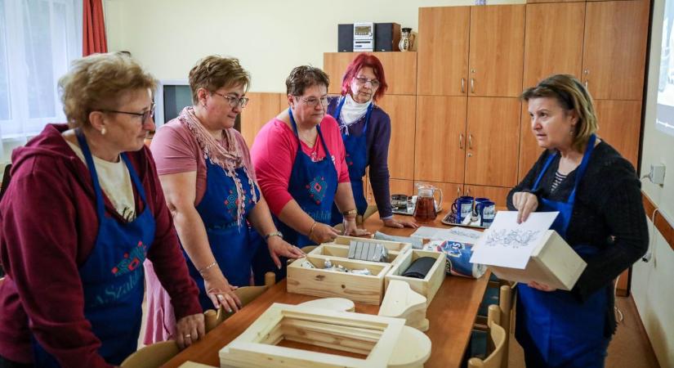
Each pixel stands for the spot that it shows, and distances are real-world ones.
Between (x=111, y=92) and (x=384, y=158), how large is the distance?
1.87 m

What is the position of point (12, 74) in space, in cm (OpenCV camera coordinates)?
(-290, -98, 505)

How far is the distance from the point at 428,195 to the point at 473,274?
943 millimetres

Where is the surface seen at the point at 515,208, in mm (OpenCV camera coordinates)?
(611, 83, 1941)

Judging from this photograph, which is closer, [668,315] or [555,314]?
[555,314]

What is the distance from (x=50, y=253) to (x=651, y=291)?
3271 millimetres

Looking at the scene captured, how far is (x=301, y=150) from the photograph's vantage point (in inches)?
94.2

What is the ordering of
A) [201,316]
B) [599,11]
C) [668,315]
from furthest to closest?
[599,11]
[668,315]
[201,316]

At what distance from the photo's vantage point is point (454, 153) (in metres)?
4.86

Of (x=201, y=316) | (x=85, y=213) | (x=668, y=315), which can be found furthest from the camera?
(x=668, y=315)

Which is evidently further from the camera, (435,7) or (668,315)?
(435,7)

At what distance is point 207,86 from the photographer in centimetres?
192

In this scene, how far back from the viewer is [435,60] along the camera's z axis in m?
4.77

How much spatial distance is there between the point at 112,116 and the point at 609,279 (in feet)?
4.82

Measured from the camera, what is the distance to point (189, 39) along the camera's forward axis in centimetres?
621

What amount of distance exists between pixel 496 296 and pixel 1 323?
2257 millimetres

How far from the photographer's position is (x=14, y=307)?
133 cm

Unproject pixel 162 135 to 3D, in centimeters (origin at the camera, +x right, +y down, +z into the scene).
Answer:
(-58, -16, 190)

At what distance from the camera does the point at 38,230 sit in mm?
1182

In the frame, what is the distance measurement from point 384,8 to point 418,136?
1332mm

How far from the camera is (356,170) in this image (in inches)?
119

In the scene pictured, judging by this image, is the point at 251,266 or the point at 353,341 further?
the point at 251,266

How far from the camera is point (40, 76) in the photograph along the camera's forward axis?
536 cm
